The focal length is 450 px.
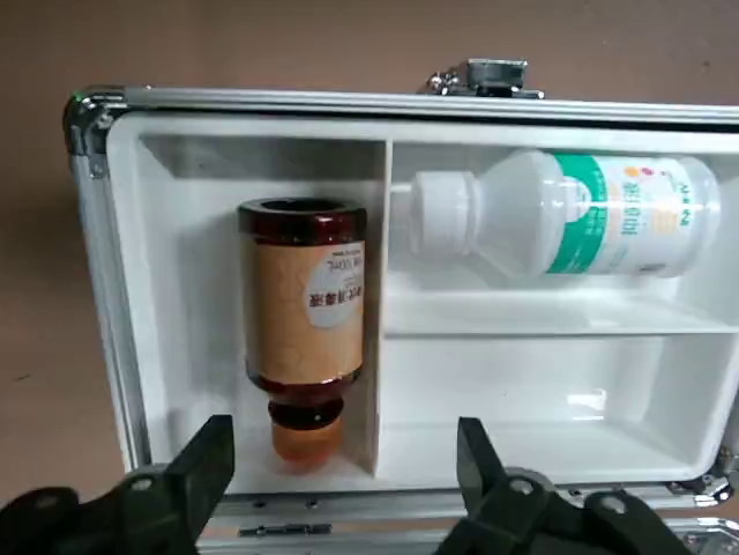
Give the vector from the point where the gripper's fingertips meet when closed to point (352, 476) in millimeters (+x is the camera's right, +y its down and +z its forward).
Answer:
(1, 28, 26)

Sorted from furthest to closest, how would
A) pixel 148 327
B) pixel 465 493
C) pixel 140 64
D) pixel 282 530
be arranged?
pixel 140 64, pixel 282 530, pixel 148 327, pixel 465 493

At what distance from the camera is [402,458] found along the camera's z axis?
7.66 inches

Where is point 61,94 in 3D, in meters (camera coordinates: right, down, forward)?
(-0.161, -0.098, 0.230)

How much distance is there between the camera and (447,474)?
186mm

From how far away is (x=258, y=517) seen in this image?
0.581ft

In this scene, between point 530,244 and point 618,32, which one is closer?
point 530,244

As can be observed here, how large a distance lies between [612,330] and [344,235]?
0.107 meters

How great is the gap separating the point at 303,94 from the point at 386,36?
12.9 cm

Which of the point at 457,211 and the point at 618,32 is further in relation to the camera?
the point at 618,32

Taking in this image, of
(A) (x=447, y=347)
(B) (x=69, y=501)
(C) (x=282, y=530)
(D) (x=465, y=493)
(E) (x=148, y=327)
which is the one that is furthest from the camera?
(A) (x=447, y=347)

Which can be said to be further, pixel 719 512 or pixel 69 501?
pixel 719 512

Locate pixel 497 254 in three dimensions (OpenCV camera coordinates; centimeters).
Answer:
(4.3, -1.0, 15.5)

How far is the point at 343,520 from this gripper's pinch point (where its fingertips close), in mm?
50

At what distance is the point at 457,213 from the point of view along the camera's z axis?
0.147 meters

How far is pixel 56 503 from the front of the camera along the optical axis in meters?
0.094

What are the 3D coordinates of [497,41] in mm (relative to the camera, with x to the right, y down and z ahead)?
(67, -130, 237)

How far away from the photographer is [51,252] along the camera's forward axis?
254 millimetres

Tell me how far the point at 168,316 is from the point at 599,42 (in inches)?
10.13

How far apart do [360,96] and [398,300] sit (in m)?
0.084

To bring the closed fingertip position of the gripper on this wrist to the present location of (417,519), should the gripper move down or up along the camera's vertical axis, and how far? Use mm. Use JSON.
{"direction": "down", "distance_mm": 45}

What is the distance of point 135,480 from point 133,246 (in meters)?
0.075

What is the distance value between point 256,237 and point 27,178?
0.185 m

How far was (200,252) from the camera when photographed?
0.178 meters

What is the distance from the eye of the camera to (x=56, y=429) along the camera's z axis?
288 millimetres

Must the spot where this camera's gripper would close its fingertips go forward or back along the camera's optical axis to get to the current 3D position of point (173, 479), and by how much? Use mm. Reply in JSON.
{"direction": "back", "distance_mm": 48}

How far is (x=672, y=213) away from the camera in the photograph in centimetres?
14.5
